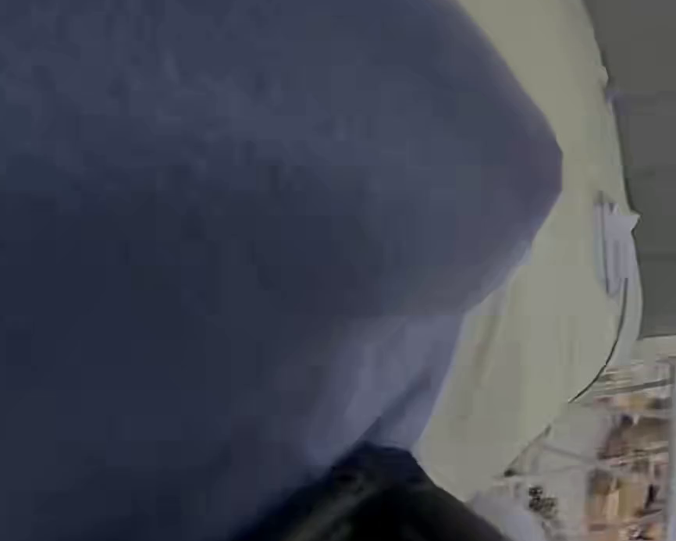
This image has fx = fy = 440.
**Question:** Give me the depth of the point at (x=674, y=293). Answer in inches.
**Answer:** Around 26.5 inches.

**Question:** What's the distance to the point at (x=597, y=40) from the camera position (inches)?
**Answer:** Around 30.3 inches.

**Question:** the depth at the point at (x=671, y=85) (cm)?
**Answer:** Around 67.6 centimetres.

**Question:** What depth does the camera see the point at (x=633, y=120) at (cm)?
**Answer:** Around 72.7 centimetres.

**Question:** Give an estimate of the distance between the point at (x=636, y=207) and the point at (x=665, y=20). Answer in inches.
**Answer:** Around 17.5 inches.

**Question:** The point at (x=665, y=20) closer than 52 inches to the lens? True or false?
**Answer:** True.

